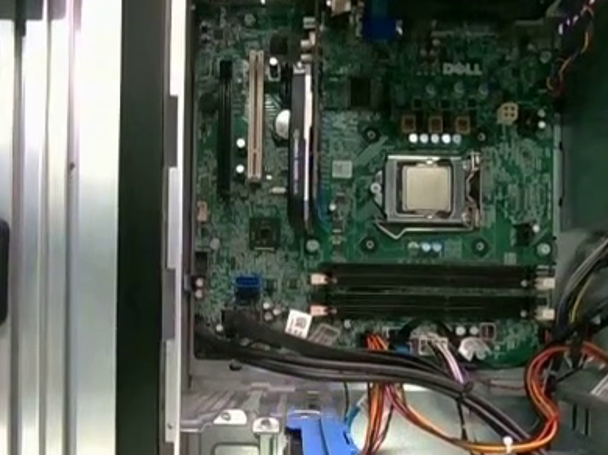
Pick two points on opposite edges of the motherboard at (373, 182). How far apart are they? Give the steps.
Physical size ≈ 20.8 cm
Edge pixels: (370, 331), (377, 16)
Size in pixels = √((377 − 370)² + (331 − 16)²) = 315 px
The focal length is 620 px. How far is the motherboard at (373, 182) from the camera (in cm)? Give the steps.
Depth = focal length × physical size ÷ size in pixels = 620 × 20.8 ÷ 315 = 40.9 cm
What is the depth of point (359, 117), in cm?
41.8
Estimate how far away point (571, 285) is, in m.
0.412
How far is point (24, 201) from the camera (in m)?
0.438
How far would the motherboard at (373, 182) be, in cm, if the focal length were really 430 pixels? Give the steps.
Depth = focal length × physical size ÷ size in pixels = 430 × 20.8 ÷ 315 = 28.4 cm
